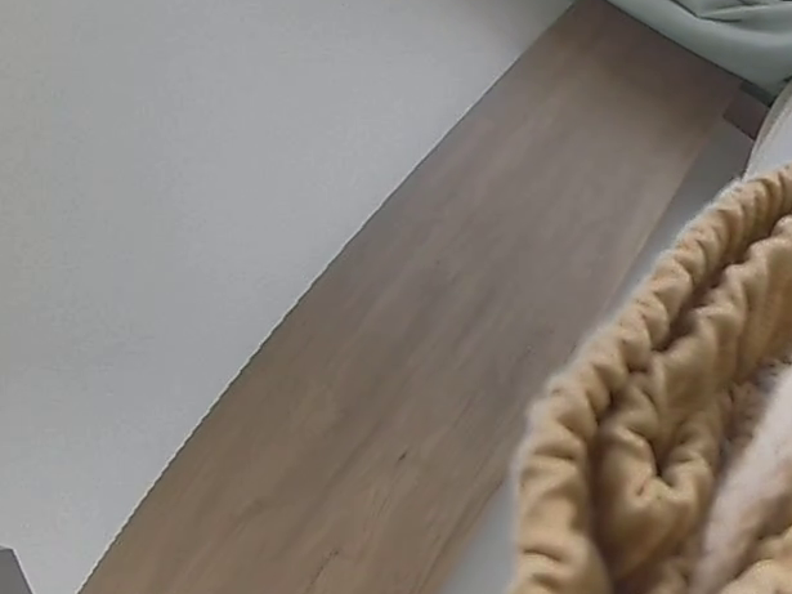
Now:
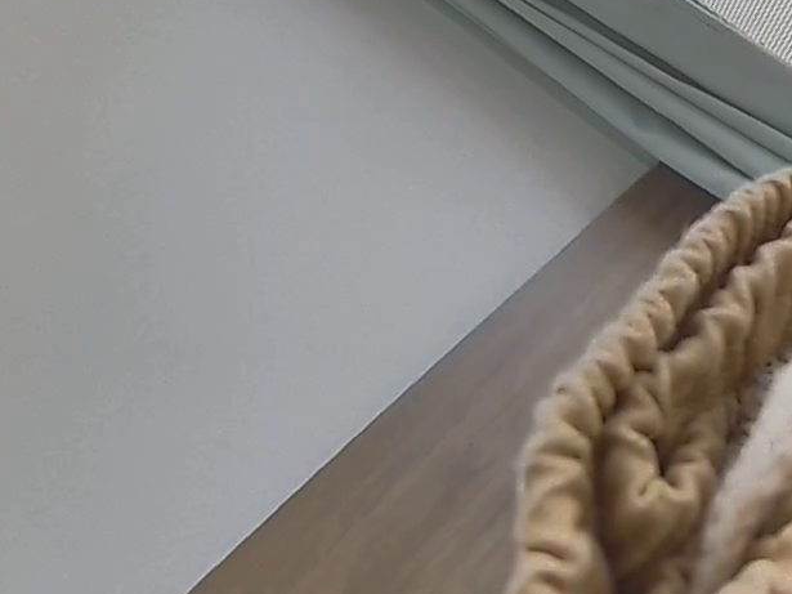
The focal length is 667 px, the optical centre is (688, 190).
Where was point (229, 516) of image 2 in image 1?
[213, 361]
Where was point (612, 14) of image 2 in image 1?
out of view
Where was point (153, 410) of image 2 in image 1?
[119, 273]
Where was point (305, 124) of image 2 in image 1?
out of view
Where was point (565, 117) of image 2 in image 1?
out of view
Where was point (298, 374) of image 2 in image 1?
[259, 217]
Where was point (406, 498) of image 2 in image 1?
[383, 317]
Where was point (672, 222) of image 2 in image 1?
[599, 48]
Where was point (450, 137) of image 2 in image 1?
out of view
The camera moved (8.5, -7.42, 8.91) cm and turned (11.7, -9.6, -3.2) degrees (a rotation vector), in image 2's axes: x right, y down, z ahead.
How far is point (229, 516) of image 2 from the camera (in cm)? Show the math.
Match in image 1: (213, 361)
Lens distortion: too large to triangulate
Depth by eye ≈ 75.3 cm
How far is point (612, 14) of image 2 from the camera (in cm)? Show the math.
Match in image 1: out of view, so can't triangulate
Depth by eye ≈ 121.4 cm
